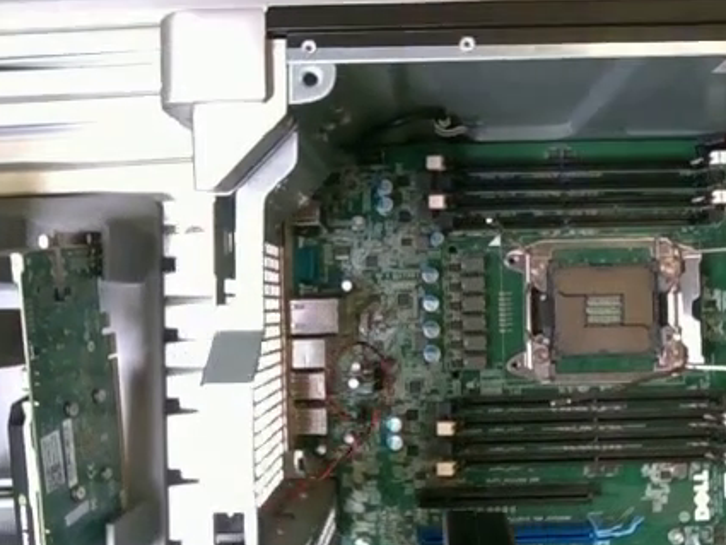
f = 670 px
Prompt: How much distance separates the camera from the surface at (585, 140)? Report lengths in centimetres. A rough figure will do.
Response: 35 cm

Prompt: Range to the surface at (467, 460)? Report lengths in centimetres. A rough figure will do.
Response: 35 cm

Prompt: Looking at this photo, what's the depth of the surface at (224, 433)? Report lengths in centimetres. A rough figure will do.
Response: 21 cm

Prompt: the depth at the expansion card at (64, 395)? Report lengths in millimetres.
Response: 321 mm

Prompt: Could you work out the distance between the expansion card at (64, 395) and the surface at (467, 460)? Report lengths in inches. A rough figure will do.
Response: 8 in

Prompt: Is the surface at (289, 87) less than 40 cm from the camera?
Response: yes

